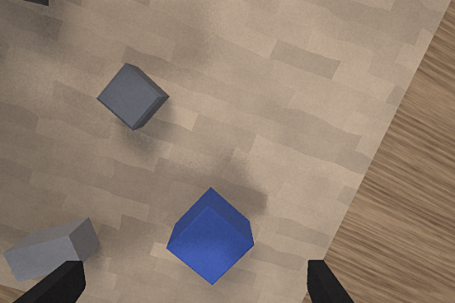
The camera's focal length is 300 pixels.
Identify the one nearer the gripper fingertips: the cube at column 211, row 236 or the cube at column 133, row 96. The cube at column 211, row 236 is the closer one.
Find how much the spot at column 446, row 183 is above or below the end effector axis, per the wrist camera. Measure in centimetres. 1.7 cm up.
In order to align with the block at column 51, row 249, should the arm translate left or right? Left!
